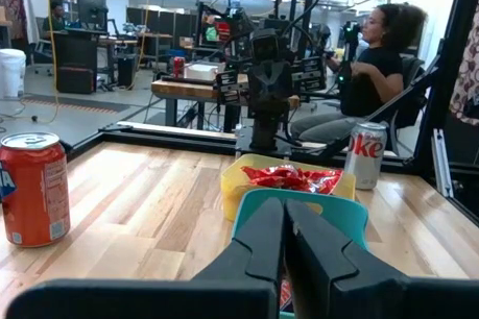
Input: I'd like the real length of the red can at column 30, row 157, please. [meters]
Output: Approximately 0.130m.
